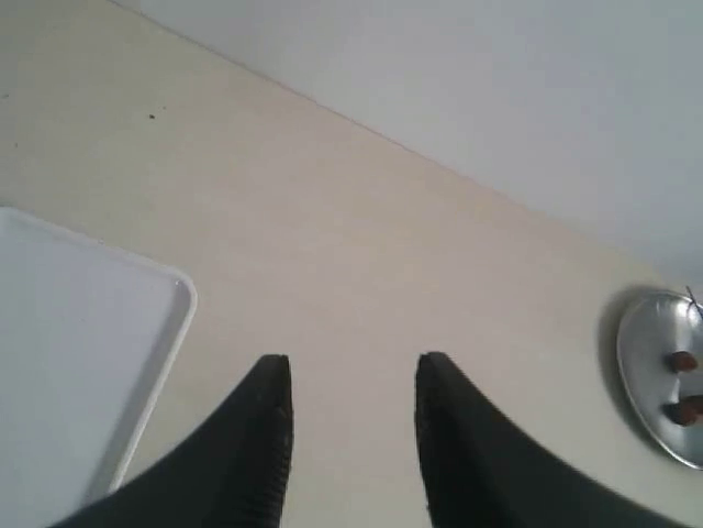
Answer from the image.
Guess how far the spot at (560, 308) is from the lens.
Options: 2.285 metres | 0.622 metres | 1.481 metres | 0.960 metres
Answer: 0.622 metres
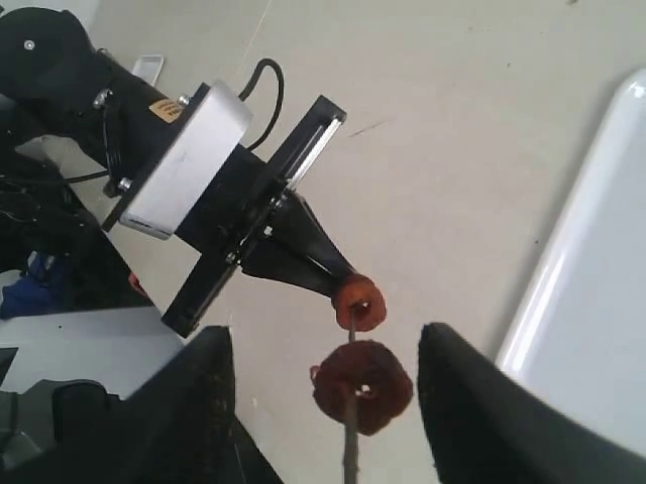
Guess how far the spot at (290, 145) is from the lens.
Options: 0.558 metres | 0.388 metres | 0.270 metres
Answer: 0.270 metres
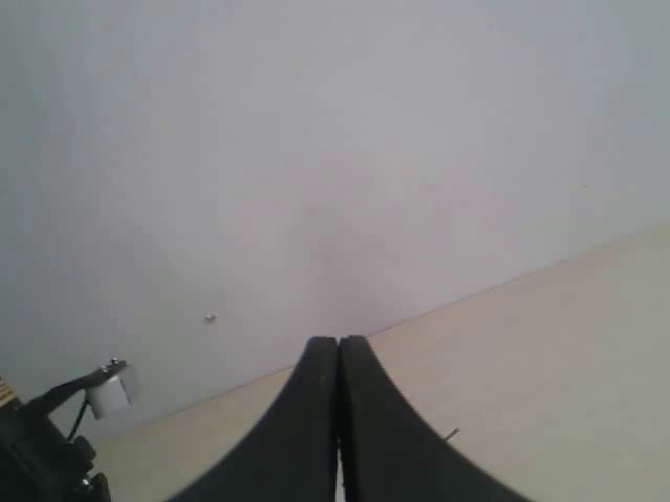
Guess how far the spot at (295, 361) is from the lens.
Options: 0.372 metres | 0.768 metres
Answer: 0.768 metres
